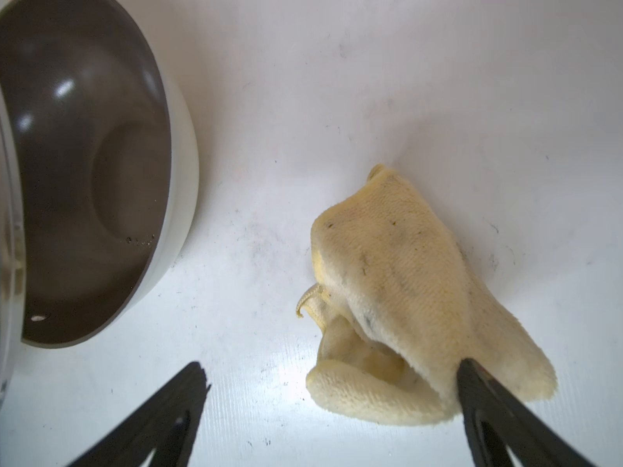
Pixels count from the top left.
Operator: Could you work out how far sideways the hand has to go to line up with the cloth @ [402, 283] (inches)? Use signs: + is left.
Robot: -1.4
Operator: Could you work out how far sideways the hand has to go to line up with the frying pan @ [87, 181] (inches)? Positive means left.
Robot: 11.4
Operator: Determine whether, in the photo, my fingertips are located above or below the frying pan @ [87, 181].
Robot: below
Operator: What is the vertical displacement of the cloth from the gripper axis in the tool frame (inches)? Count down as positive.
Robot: -0.4
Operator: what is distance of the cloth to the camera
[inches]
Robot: 4.9
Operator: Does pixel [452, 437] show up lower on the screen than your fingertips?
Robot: yes
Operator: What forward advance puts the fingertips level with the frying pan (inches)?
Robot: 9.6
